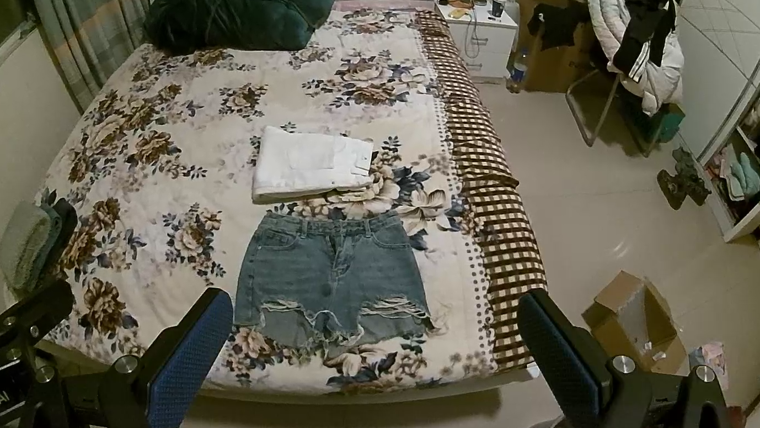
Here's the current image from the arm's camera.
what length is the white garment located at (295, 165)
0.322 m
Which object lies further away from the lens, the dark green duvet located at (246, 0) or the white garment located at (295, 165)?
the dark green duvet
